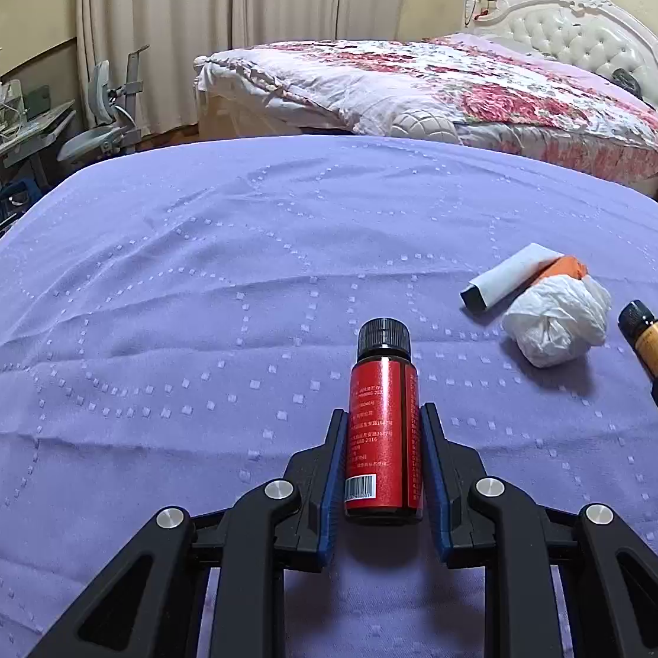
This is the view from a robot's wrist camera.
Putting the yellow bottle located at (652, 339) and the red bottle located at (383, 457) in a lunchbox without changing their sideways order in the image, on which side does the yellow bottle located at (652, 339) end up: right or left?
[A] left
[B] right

[B]

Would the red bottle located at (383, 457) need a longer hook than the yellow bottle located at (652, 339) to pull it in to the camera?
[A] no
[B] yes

[A]

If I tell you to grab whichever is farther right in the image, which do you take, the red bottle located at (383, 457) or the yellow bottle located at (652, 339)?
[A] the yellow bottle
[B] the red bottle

[A]

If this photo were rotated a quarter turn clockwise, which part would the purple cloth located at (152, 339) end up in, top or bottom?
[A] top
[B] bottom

[A]

